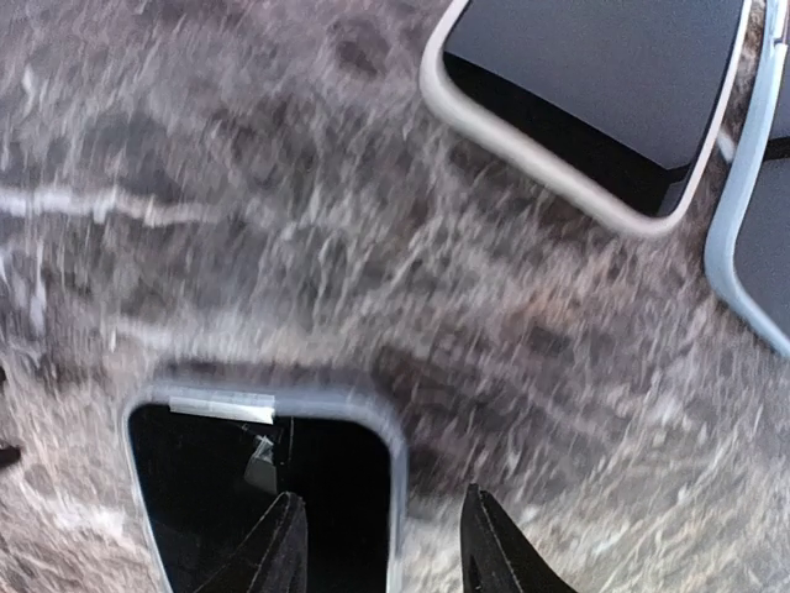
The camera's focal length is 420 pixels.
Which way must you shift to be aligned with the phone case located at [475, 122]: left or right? right
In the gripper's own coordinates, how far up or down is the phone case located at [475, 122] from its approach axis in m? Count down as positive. -0.085
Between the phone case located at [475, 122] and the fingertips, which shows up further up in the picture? the phone case located at [475, 122]
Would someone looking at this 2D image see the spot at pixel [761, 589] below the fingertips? yes
